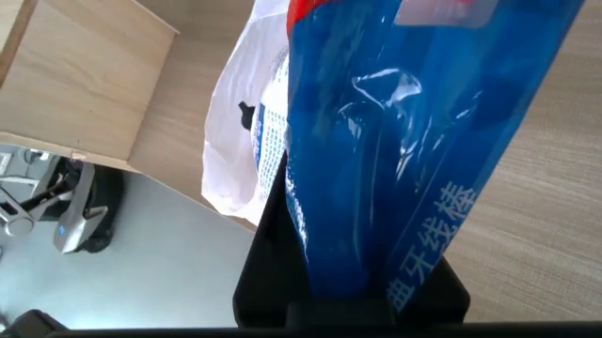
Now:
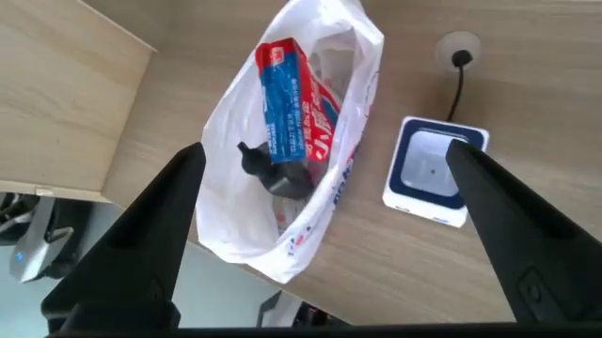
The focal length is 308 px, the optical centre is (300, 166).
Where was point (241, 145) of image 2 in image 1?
[241, 104]
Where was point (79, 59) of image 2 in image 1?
[110, 38]
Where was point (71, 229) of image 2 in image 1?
[105, 208]
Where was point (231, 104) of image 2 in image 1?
[238, 73]
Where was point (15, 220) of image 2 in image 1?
[58, 197]
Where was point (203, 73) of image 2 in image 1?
[219, 52]
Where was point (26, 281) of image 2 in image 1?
[66, 252]
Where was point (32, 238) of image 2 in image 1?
[72, 215]
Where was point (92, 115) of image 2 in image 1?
[121, 90]
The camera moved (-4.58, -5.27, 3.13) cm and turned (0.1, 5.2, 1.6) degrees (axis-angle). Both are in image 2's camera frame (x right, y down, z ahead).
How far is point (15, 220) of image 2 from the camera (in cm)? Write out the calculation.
In image 1: (58, 197)
Lens distortion: small
With the camera's turn undone = (58, 197) rotated by (-0.1, -5.2, -1.6) degrees = (10, 208)
Parallax in y = 208 - 220 = -12 px
Pixels from centre = 208 - 166 = 42 px
Depth = (focal length * move down - pixels from centre * move ahead) / parallax = (308 * (-5.27) - 42 * 3.13) / (-12) = (-1623.16 - 131.46) / (-12) = -1754.62 / (-12) = 146.2 cm
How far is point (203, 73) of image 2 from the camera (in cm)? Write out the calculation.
In image 1: (219, 52)
Lens distortion: small
With the camera's turn undone = (219, 52) rotated by (-0.1, -5.2, -1.6) degrees = (185, 52)
Parallax in y = 52 - 73 = -21 px
Pixels from centre = 52 - 166 = -114 px
Depth = (focal length * move down - pixels from centre * move ahead) / parallax = (308 * (-5.27) - (-114) * 3.13) / (-21) = (-1623.16 - (-356.82)) / (-21) = -1266.34 / (-21) = 60.3 cm
